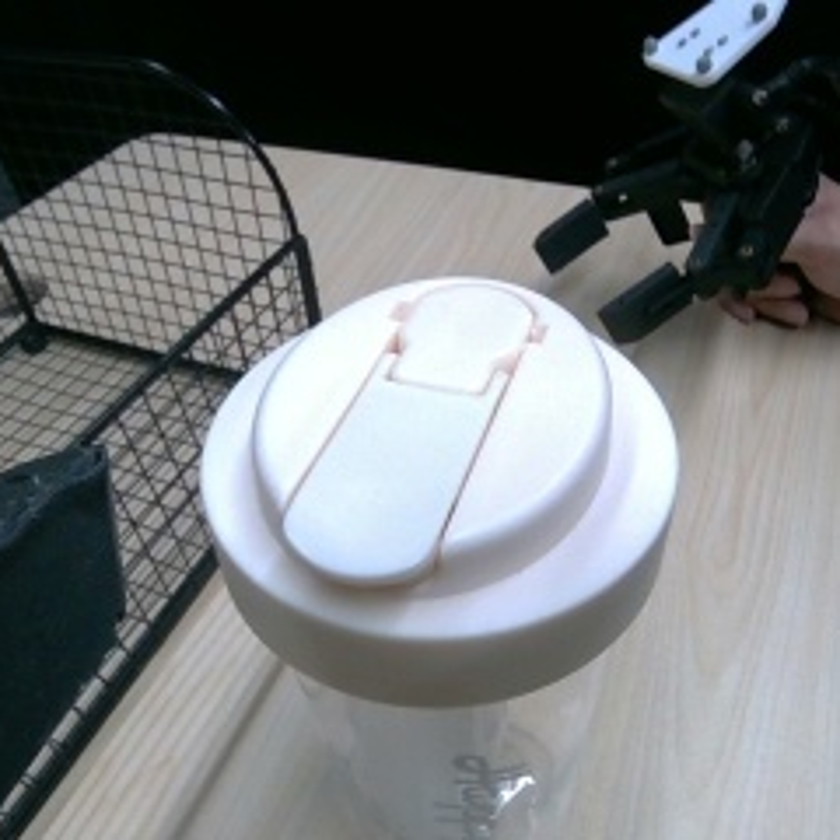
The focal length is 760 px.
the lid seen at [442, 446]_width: 8.1 cm
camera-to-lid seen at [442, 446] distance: 12.0 cm
